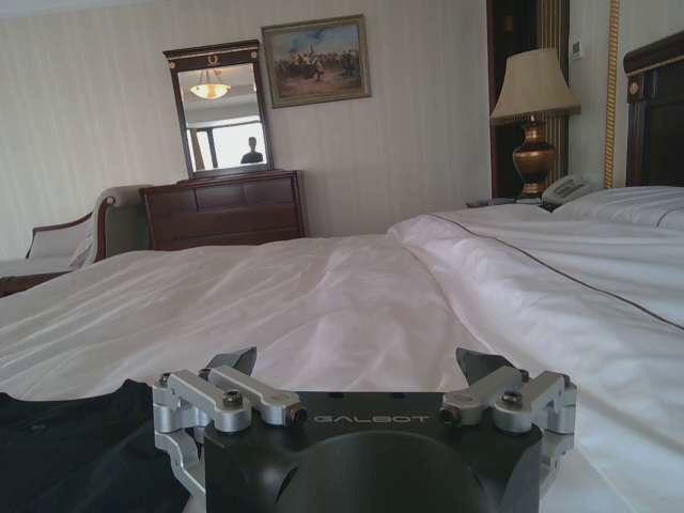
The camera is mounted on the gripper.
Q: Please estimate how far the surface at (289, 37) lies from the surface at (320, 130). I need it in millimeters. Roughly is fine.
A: Roughly 741 millimeters
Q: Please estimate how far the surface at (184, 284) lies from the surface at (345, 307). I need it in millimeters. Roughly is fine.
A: Roughly 492 millimeters
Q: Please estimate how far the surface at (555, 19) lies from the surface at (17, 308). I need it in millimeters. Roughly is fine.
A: Roughly 2698 millimeters
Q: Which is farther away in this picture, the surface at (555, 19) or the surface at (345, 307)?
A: The surface at (555, 19)
